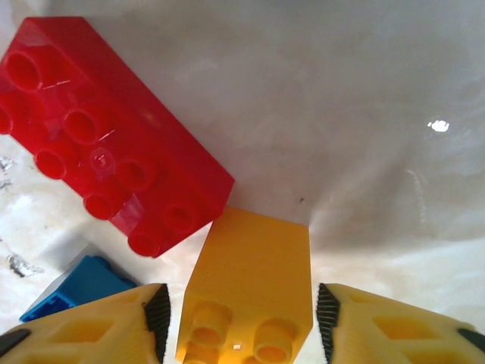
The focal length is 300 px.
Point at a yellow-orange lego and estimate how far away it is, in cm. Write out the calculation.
Pixel: (248, 311)
Opposite edges: (188, 282), (311, 301)
Size in the image = sqrt((311 - 188)**2 + (301 - 282)**2) = 124 px
True size ~ 3.1 cm
Distance = focal length * true size / size in the image = 300 * 3.1 / 124 = 7.5 cm
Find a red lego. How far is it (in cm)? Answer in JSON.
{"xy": [98, 133], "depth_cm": 7.2}
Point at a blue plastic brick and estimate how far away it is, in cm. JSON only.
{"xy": [92, 280], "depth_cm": 11.5}
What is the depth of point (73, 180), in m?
0.08
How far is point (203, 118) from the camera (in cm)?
8.8
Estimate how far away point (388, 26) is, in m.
0.07
